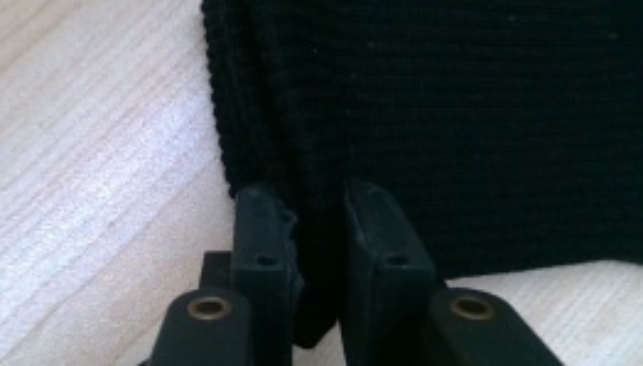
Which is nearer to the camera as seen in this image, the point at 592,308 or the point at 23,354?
the point at 23,354

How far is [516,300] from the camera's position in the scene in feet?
0.40

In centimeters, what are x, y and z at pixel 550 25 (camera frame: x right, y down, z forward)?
(5.2, -3.6, 13.1)

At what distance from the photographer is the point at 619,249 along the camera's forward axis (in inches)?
4.92

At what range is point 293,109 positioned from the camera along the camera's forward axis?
3.89 inches

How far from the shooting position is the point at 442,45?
12.1cm

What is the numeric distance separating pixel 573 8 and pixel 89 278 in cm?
12.9

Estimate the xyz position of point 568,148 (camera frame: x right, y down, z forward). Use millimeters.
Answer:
(53, -7, 124)

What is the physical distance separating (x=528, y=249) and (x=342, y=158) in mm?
44

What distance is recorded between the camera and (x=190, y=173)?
4.80 inches

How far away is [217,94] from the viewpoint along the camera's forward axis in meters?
0.12

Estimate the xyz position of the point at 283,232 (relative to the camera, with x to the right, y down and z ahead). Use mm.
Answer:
(-6, 8, 87)

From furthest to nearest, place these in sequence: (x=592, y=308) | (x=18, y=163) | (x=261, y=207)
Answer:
(x=592, y=308) → (x=18, y=163) → (x=261, y=207)

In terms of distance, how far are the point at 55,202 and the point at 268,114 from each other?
55 millimetres

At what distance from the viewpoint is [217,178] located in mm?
122

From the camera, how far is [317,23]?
0.358ft

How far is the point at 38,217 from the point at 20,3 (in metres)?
0.05

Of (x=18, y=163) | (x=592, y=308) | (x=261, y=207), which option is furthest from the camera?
(x=592, y=308)

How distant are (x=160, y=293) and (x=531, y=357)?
0.264 feet

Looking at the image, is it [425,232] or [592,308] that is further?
[592,308]

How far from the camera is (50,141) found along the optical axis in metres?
0.12

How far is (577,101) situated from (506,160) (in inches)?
0.97
